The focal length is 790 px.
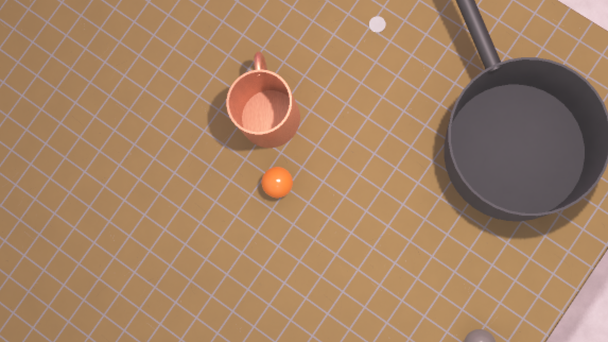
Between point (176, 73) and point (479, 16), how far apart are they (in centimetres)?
43.9

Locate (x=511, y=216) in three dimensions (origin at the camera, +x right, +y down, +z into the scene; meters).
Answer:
(0.263, 0.057, 0.992)

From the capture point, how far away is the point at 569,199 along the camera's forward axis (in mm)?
1028

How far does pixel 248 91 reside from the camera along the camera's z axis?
110.0cm

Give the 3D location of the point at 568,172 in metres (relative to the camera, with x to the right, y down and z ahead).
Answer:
(0.361, 0.002, 1.069)

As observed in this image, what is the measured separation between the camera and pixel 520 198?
1.070 m

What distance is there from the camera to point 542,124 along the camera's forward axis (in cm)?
108.2

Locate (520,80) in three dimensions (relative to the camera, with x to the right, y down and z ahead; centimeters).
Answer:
(29.5, -12.4, 107.2)

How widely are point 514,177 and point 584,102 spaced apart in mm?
137

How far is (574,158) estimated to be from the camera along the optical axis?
1.071 metres

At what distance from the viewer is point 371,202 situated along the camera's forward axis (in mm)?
1094

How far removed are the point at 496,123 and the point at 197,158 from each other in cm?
42.2

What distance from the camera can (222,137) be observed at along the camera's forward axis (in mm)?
1129

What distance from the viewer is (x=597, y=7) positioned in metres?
1.982

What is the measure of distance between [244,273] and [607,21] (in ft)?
4.345

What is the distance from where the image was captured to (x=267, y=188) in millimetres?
1074
